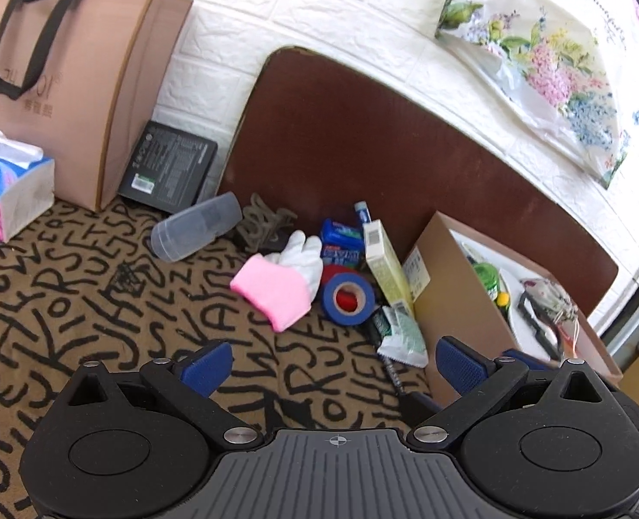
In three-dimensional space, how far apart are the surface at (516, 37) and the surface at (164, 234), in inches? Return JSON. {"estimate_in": 19.9}
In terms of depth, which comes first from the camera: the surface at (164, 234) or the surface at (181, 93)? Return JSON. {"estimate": "surface at (164, 234)"}
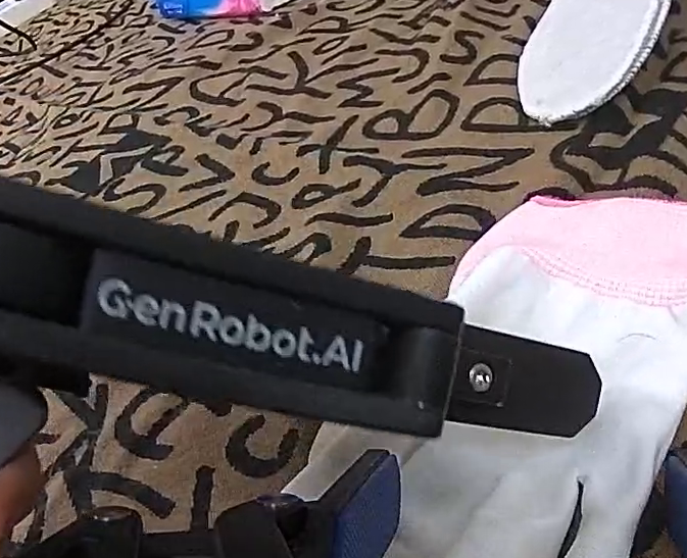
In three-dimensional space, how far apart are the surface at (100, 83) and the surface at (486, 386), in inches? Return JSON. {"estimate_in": 19.3}
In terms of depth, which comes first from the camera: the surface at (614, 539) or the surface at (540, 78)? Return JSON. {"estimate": "surface at (614, 539)"}
